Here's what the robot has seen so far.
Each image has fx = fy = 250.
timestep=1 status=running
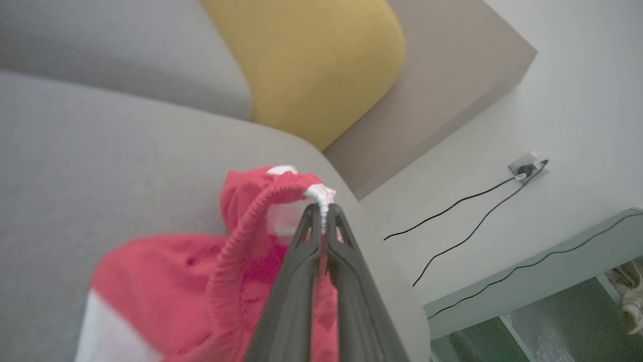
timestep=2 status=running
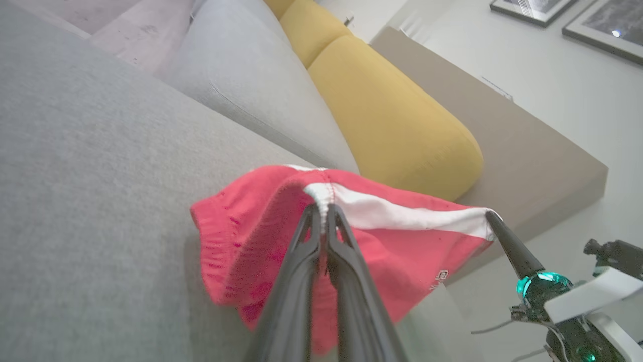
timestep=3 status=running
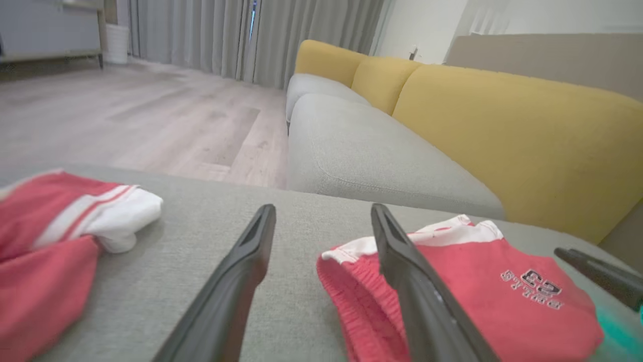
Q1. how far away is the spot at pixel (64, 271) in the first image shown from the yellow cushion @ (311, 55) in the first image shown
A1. 550 millimetres.

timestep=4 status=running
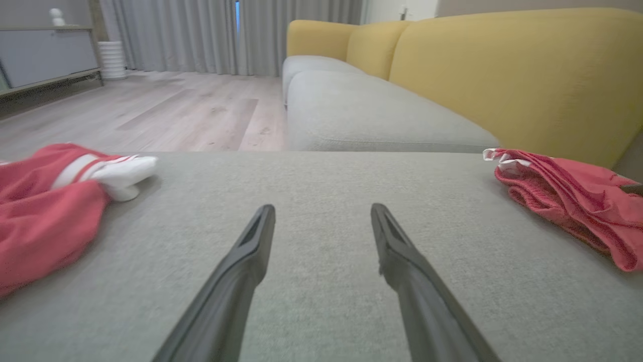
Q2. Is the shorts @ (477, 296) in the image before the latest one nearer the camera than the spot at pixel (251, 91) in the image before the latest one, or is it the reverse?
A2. The shorts @ (477, 296) in the image before the latest one.

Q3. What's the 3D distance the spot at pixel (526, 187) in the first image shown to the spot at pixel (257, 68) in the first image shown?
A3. 902 millimetres.

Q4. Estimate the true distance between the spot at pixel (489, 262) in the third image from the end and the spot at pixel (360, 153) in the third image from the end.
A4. 686 millimetres.

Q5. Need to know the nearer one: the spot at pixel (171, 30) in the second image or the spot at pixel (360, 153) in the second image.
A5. The spot at pixel (360, 153) in the second image.

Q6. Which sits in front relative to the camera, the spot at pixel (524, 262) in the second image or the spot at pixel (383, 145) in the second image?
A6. The spot at pixel (524, 262) in the second image.

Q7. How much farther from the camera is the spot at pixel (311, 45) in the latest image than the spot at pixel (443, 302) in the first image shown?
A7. 1550 millimetres.

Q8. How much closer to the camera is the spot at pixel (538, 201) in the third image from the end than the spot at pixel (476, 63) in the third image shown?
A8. 594 millimetres.

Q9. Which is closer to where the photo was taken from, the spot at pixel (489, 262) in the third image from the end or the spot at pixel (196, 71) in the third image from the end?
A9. The spot at pixel (196, 71) in the third image from the end.

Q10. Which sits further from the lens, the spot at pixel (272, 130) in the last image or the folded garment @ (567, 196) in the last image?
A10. The spot at pixel (272, 130) in the last image.

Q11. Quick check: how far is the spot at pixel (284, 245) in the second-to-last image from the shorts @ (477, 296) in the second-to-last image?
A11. 190 millimetres.

